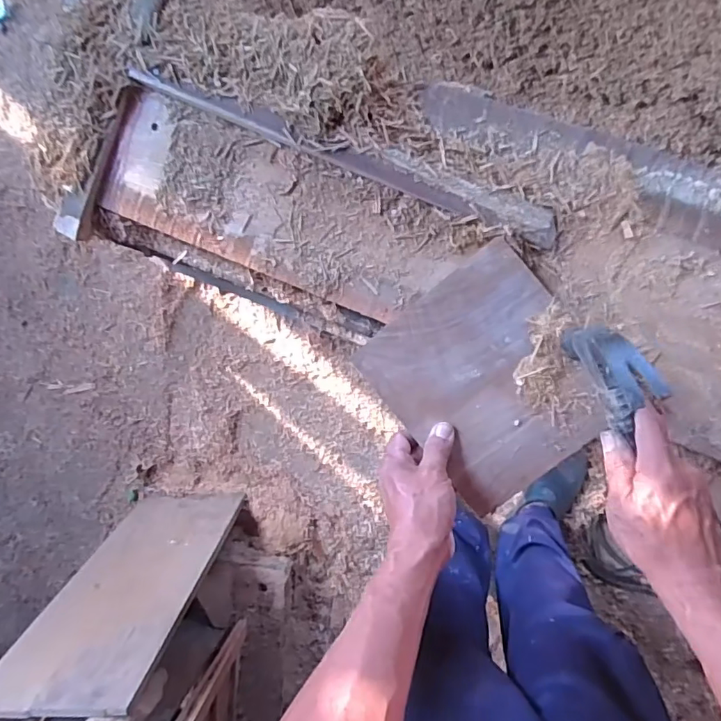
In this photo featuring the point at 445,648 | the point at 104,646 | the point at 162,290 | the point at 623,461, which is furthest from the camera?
the point at 162,290

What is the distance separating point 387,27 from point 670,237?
0.828m

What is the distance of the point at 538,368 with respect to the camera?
18.76 inches

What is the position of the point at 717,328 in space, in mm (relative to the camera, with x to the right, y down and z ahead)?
(325, -30, 475)

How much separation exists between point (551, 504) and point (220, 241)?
34.24 inches

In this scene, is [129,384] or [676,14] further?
[129,384]

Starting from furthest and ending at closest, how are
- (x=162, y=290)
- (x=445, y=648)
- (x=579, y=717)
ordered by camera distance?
(x=162, y=290), (x=445, y=648), (x=579, y=717)

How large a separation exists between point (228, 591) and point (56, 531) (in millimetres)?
565

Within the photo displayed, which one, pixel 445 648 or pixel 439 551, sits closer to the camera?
pixel 439 551

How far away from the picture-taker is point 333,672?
36.6cm

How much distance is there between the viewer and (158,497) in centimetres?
124.8

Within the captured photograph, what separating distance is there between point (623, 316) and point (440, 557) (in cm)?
27.5

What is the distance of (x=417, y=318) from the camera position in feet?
1.616

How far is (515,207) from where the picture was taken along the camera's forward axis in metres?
0.484

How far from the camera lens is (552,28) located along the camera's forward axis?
886 mm

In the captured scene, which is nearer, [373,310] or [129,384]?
[373,310]

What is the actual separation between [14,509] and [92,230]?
115.6 centimetres

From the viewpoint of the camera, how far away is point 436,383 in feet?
1.629

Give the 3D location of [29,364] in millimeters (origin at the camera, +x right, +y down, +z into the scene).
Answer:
(-822, 10, 1294)

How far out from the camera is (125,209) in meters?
0.540

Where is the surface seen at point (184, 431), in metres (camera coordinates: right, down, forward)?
(-0.433, 0.174, 1.283)

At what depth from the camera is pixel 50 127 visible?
0.533 metres

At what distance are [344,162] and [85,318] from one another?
1019mm
